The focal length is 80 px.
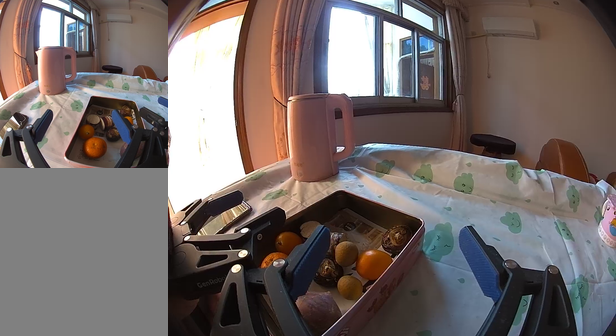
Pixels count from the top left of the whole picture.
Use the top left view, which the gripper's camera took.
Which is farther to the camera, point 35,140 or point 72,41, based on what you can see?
point 72,41

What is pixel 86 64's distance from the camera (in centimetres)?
208.0

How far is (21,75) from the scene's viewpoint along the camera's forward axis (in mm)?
646

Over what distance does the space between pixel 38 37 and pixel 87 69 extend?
1.566 m

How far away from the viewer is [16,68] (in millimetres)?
604

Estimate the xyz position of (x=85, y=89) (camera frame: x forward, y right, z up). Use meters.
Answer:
(0.372, 0.006, -0.025)

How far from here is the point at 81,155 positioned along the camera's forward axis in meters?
0.107

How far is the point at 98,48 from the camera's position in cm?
233.3

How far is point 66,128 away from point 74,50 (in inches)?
12.02

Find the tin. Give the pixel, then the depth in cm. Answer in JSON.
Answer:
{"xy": [110, 100], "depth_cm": 23.4}

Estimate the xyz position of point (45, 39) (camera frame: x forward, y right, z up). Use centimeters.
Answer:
(98.3, -60.1, 71.1)

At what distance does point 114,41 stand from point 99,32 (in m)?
0.574

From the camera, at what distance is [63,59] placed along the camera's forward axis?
335 mm

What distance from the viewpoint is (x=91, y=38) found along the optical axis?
207.3 cm

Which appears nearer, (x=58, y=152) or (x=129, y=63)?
(x=58, y=152)

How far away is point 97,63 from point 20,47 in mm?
2073

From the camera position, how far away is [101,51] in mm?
2410

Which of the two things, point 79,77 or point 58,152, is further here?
point 79,77

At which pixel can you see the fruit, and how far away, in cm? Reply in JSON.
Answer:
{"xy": [94, 147], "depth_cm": 10.0}
